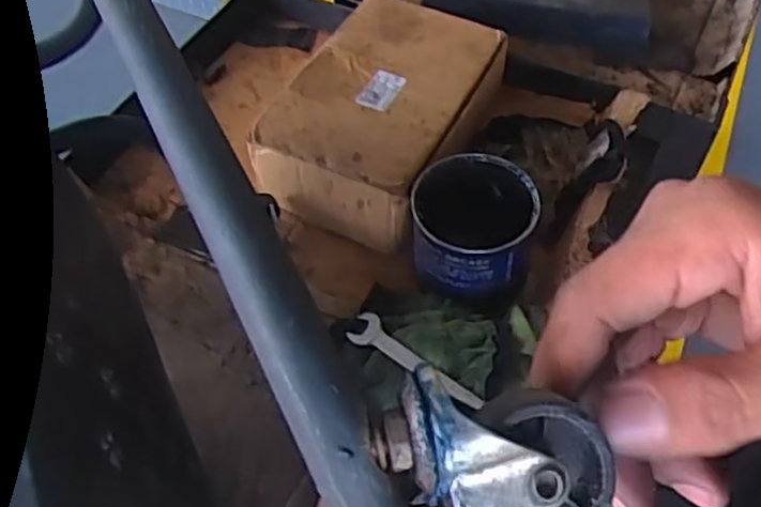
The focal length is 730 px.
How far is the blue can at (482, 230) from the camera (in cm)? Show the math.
Opposite edges: (476, 153), (476, 307)
Real span ≈ 12.7 cm
Span in pixels = 307 - 153 = 154 px
Distance from the camera = focal length × real span / span in pixels = 730 × 12.7 / 154 = 60.2 cm
